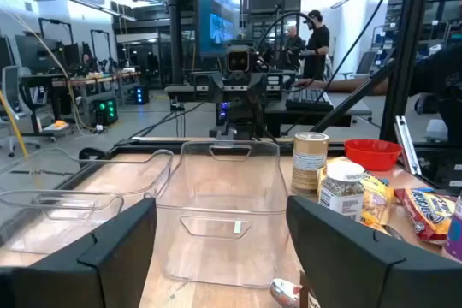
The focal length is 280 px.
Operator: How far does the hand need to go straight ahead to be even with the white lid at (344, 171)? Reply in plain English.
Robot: About 22.8 centimeters, forward only.
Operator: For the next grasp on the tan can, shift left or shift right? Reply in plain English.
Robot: Hmm, right.
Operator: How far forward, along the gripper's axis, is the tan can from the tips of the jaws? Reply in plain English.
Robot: I'd say 37.7 centimeters.
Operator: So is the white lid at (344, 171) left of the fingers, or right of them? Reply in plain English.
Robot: Easy: right.
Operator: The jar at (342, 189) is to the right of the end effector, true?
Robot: yes
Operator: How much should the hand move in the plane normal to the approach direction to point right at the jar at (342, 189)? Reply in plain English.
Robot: Aligning the claw with the jar at (342, 189) in the gripper's frame takes 17.7 centimeters right and 10.3 centimeters down.
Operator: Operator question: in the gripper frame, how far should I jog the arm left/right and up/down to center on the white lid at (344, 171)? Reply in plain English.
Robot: It's 18.1 centimeters right and 8.3 centimeters down in the gripper's frame.
